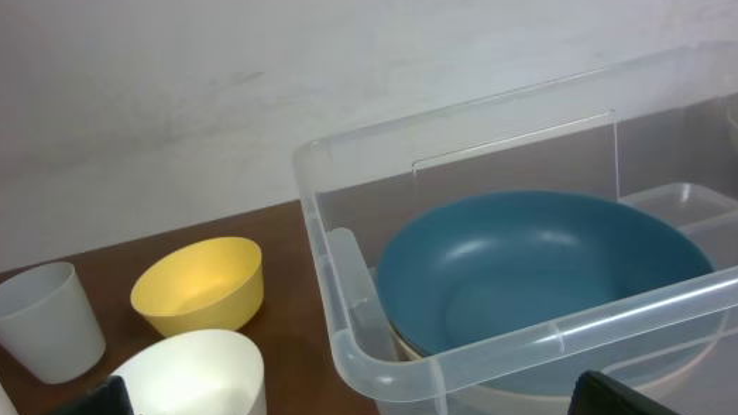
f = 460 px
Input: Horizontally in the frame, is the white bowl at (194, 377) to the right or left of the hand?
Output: Left
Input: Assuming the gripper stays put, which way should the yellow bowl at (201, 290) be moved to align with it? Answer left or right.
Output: Right
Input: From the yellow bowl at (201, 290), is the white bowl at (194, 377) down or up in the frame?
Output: Down
